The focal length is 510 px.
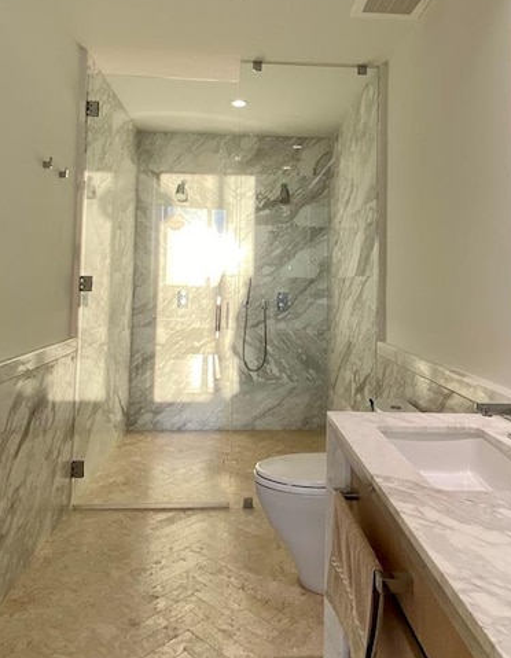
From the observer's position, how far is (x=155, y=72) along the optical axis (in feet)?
9.68

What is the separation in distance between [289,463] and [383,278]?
48.3 inches

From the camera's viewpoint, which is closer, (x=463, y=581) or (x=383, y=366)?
(x=463, y=581)

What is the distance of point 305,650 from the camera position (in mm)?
1820

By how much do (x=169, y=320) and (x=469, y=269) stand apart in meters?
2.64

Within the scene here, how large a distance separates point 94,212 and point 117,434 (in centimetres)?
171

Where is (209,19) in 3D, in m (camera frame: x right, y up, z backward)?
(-0.22, 1.49, -2.30)

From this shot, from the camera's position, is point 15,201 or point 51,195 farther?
point 51,195

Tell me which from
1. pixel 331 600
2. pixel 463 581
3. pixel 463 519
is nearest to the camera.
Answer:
pixel 463 581

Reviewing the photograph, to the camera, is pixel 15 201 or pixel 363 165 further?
pixel 363 165

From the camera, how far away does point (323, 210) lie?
390 cm

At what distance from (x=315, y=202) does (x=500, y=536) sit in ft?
11.0

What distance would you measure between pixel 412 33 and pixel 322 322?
2186 millimetres

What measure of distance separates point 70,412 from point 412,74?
8.14 feet

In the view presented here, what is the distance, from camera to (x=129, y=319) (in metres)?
4.01

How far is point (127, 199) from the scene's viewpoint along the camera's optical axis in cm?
367

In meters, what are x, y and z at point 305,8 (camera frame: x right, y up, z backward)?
(0.23, 1.48, -2.19)

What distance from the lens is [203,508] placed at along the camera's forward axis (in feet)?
9.66

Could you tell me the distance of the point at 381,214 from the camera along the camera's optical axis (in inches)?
115

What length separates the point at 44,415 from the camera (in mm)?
2382

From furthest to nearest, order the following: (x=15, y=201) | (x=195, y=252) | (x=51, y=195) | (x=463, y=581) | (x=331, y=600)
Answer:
(x=195, y=252)
(x=51, y=195)
(x=15, y=201)
(x=331, y=600)
(x=463, y=581)

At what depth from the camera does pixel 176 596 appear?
2.09m

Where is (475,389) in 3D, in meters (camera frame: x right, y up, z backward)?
(0.73, -0.19, -1.70)
